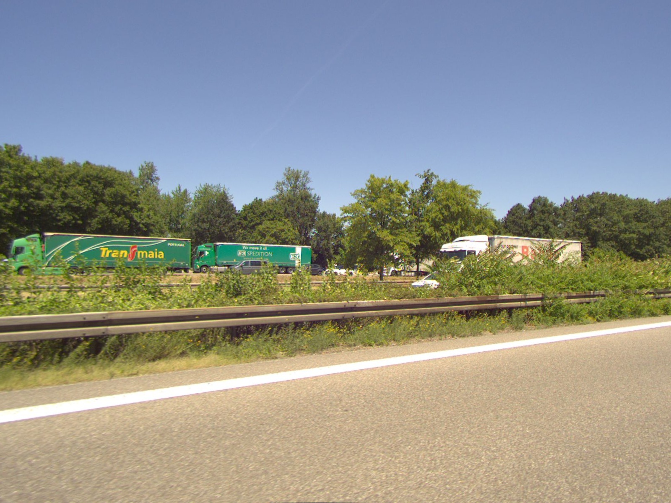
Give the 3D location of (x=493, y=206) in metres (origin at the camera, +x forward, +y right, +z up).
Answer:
(41.83, 15.73, 4.34)

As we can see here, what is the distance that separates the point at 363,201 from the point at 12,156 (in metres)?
40.4

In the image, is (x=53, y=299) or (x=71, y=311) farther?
(x=53, y=299)

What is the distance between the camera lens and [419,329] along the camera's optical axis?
318 inches

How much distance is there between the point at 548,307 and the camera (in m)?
10.4

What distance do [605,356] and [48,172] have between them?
191 ft

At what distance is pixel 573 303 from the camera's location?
10.8 metres

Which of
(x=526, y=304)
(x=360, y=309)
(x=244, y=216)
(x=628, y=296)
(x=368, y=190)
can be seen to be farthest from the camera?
(x=244, y=216)

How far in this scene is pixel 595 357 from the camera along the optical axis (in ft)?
21.1

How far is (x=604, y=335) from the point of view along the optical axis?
831 centimetres

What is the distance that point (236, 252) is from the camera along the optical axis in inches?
2208

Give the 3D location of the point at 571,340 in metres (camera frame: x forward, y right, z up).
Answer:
(7.69, 4.30, -1.57)

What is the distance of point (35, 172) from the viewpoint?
47.5 meters

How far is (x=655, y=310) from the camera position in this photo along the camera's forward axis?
1278 centimetres

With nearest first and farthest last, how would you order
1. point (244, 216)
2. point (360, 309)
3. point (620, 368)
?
point (620, 368) → point (360, 309) → point (244, 216)

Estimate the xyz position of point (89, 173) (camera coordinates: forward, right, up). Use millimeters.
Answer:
(49831, -30260, 9185)

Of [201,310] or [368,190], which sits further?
[368,190]

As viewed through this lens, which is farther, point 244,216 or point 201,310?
point 244,216

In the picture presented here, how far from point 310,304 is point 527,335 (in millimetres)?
4308

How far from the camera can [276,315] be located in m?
6.74

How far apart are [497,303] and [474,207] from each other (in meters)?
33.1

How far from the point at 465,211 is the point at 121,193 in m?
41.8

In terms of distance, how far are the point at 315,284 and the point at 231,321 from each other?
222 centimetres
